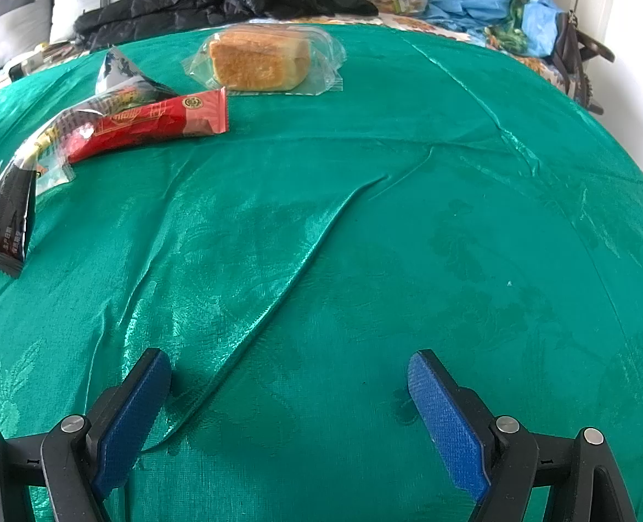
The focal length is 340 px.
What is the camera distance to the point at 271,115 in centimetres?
22.6

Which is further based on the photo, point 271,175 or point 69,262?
point 271,175

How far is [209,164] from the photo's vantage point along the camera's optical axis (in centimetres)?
18.7

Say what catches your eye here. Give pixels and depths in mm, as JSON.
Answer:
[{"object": "red packet", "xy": [150, 125], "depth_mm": 183}]

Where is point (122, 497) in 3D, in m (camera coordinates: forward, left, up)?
(0.079, 0.065, -0.082)

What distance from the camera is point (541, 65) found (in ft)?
2.534

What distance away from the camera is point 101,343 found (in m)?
0.114

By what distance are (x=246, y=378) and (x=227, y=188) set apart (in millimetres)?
104

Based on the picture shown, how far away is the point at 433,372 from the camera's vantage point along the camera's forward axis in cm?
9.7

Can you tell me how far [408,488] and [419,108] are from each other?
26.1cm

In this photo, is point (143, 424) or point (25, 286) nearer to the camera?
point (143, 424)

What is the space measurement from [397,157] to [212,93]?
0.428ft

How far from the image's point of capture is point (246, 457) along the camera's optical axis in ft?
0.316

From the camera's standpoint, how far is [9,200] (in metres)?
0.124

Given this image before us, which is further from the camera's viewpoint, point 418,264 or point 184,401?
point 418,264

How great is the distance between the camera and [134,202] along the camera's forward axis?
0.164 metres

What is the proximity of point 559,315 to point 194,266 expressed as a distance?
0.178 metres

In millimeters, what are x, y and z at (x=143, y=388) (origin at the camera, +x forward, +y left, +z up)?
(84, 51, -38)
